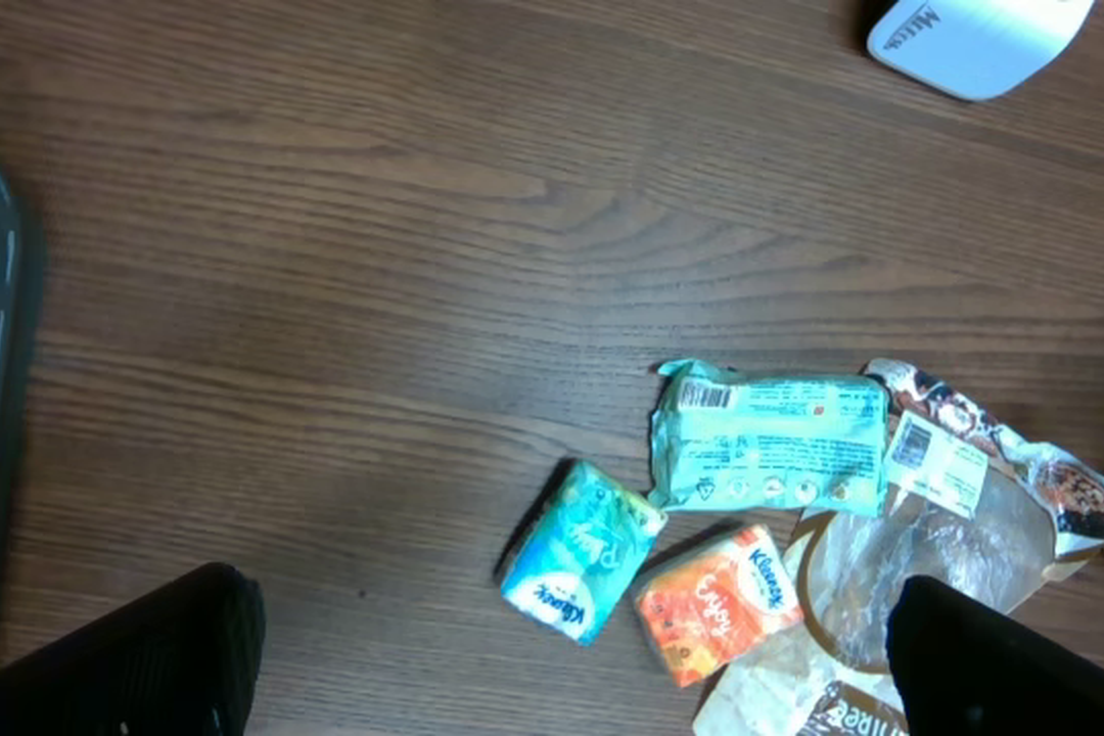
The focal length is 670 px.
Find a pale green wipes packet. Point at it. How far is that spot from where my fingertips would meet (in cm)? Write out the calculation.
Where the fingertips would meet: pixel (562, 604), depth ~ 9.5 cm
Pale green wipes packet: pixel (767, 442), depth ~ 33.1 cm
Forward = object depth - fingertip depth = 33.1 - 9.5 = 23.6 cm
Right of the fingertips ~ 10.0 cm
Down from the fingertips ~ 0.3 cm
Total distance = sqrt(forward**2 + right**2 + down**2) = sqrt(23.6**2 + 10.0**2 + 0.3**2) = 25.6 cm
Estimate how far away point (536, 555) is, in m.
0.310
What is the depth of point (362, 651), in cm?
32.0
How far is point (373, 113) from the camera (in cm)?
32.8
